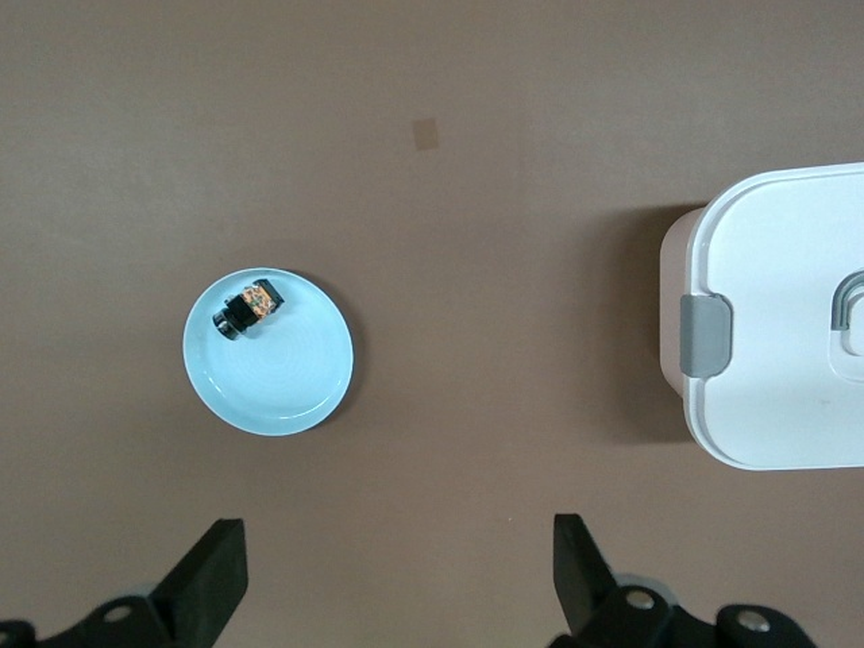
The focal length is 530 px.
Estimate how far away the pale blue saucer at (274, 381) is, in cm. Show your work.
Physical size ≈ 18.3 cm
Opposite edges: (184, 352), (351, 352)
Size in the image = 351 − 184 = 167 px
Depth = focal length × physical size ÷ size in the image = 530 × 18.3 ÷ 167 = 58.1 cm
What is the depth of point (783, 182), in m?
0.378
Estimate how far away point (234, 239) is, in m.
0.554
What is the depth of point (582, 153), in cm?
52.2
